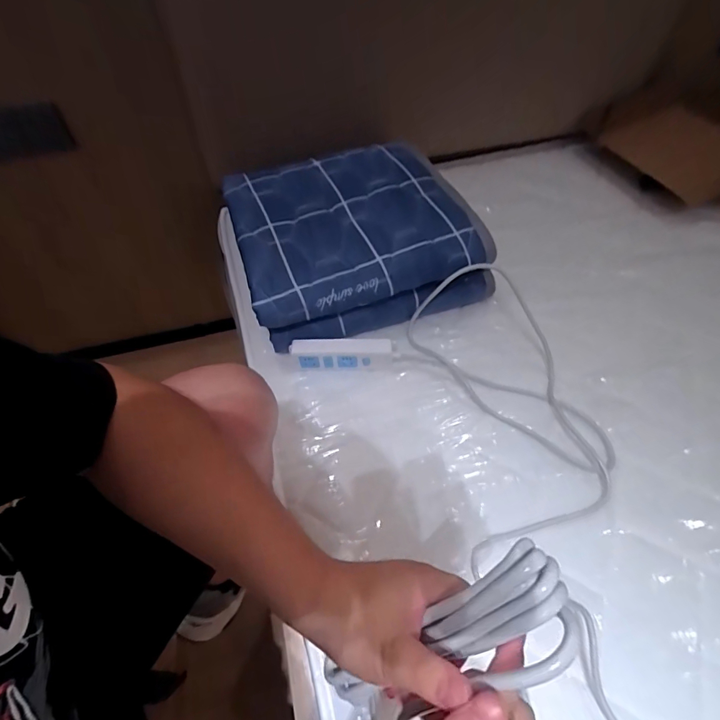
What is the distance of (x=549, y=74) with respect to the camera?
3.003 feet

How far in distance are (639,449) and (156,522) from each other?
64.8 centimetres

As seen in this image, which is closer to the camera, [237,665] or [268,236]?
[268,236]

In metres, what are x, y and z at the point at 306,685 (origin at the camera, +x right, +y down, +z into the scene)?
(-0.085, 0.517, 0.653)

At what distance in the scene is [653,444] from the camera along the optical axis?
619 mm

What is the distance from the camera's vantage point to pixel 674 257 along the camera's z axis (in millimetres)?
834

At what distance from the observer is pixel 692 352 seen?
69.2 cm

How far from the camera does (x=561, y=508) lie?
57.3cm

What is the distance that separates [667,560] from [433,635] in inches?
18.13

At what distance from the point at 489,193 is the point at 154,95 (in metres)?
0.724

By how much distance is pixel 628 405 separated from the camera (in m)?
0.650

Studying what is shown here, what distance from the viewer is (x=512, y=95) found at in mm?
922

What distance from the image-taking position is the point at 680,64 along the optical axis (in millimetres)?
976

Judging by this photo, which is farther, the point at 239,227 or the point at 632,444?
the point at 239,227

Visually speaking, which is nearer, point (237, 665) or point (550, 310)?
point (550, 310)

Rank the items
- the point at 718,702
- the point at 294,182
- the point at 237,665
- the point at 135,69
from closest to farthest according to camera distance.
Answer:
1. the point at 135,69
2. the point at 718,702
3. the point at 294,182
4. the point at 237,665

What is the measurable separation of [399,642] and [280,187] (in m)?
0.749

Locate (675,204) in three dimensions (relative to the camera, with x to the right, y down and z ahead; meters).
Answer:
(0.718, -0.355, 0.939)

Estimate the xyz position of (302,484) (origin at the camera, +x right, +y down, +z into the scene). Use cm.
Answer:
(-8.7, 18.9, 62.7)

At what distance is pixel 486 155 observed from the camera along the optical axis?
3.411 ft

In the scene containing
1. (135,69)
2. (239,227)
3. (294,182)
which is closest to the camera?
(135,69)

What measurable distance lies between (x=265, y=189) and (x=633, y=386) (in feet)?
2.406

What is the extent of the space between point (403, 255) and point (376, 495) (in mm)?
378
